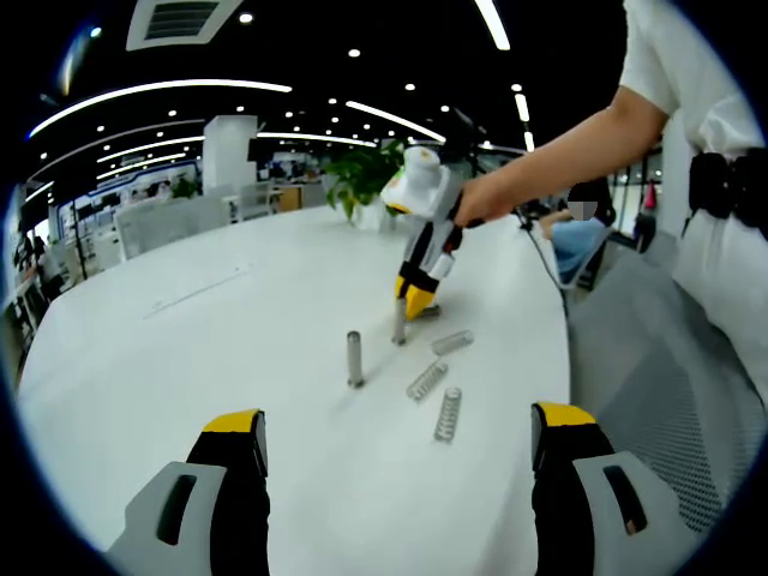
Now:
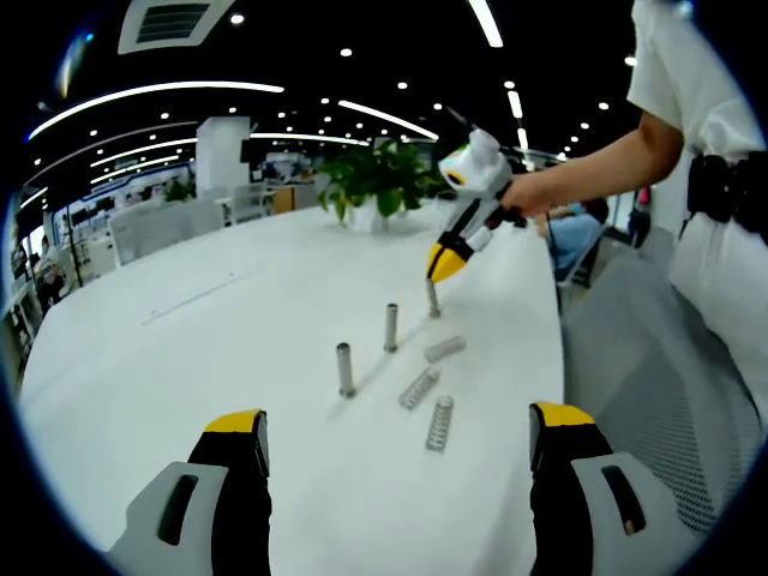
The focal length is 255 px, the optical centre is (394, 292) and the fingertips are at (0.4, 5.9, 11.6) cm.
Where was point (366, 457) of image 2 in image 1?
[373, 448]
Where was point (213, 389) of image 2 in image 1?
[215, 383]
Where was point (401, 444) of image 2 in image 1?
[406, 438]
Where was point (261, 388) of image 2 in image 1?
[265, 380]
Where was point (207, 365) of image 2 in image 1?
[210, 359]
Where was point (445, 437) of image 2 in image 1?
[453, 427]
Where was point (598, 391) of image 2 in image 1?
[602, 388]
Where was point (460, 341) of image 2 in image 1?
[467, 335]
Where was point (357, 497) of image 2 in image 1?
[362, 489]
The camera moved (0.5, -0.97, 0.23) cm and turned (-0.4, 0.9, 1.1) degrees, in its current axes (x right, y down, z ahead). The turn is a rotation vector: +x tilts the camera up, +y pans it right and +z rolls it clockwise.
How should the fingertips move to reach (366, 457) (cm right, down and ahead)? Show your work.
In image 1: (373, 448)
Lens distortion: too large to triangulate
Depth ≈ 16.8 cm
Right of the camera ≈ -2.2 cm
Down from the camera ≈ 12.9 cm
From the fingertips = (right, down, depth) - fingertips = (-2.2, 12.9, 16.8) - (0.4, 5.9, 11.6) = (-2.6, 7.0, 5.2) cm
Between the fingers? no
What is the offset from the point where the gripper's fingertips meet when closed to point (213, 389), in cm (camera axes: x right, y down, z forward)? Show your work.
In image 1: (215, 383)
Lens distortion: too large to triangulate
Depth ≈ 20.4 cm
Right of the camera ≈ -19.1 cm
Down from the camera ≈ 10.2 cm
From the fingertips = (right, down, depth) - fingertips = (-19.1, 10.2, 20.4) - (0.4, 5.9, 11.6) = (-19.5, 4.3, 8.8) cm
Between the fingers? no
